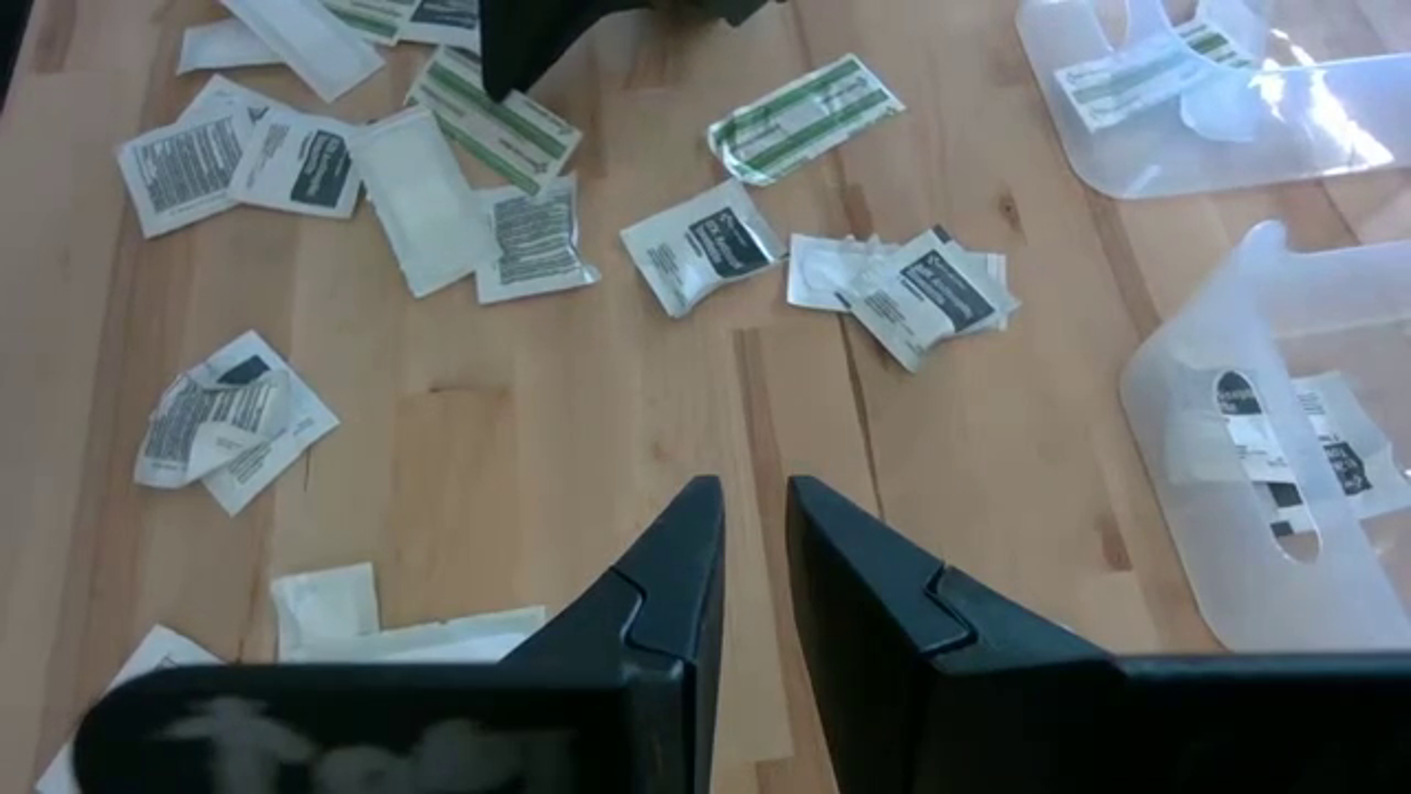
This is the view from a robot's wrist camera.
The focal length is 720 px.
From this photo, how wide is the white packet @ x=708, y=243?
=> 2.2 in, roughly.
